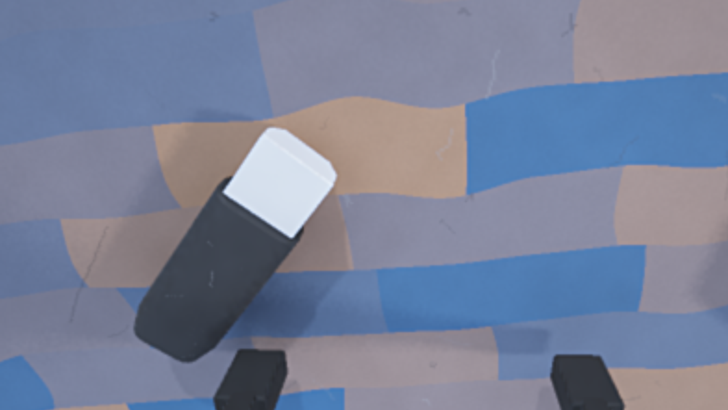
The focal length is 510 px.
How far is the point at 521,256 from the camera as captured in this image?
104mm

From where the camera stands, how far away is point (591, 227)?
100 mm

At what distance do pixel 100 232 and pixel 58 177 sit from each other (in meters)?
0.013

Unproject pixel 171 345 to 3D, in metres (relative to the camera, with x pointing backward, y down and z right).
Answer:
(-0.107, 0.029, -0.039)

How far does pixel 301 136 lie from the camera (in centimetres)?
9.9

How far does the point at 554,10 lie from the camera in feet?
0.282

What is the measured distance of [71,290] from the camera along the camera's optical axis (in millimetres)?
119

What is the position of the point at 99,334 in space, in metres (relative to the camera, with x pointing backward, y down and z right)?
(-0.123, 0.031, -0.061)

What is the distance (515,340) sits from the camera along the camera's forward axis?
11.3cm

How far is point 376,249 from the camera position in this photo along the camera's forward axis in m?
0.107

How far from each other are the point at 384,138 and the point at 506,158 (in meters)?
0.024

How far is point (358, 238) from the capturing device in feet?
0.350
